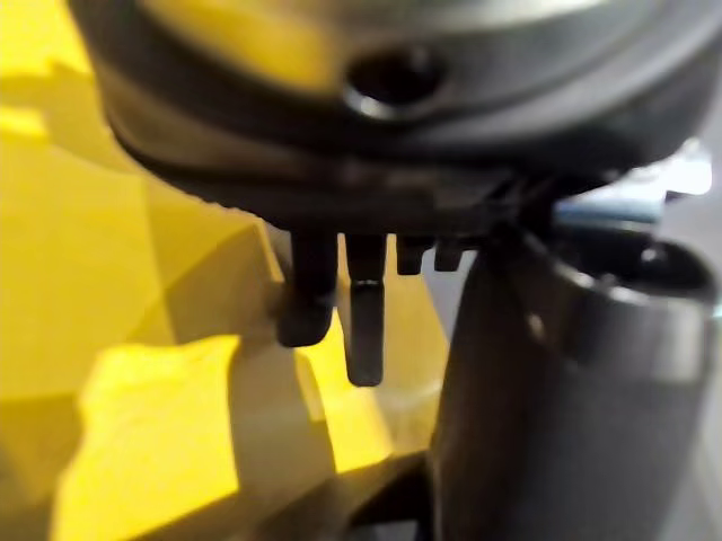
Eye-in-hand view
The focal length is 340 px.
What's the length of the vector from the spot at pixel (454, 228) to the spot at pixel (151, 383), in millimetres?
They're about 78 mm apart.
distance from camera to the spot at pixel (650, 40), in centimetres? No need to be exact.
4 cm or so.
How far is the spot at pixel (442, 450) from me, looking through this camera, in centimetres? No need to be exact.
Roughly 6 cm.
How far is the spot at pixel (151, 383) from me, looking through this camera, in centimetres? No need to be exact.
It's roughly 8 cm from the lens.
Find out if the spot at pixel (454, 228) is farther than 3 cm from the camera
Yes
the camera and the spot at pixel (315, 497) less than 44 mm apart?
No
